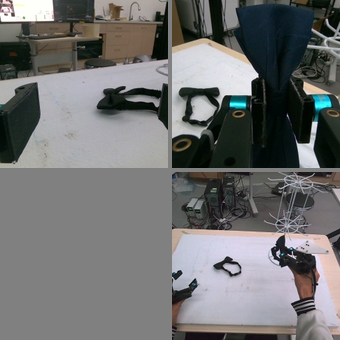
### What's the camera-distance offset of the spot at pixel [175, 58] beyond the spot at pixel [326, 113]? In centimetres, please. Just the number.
48.5

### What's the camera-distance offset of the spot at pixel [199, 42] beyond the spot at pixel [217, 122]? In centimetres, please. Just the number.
64.5

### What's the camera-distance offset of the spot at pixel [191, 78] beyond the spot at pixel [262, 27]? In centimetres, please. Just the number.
37.3

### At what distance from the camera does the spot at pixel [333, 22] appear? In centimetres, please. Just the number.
231.4

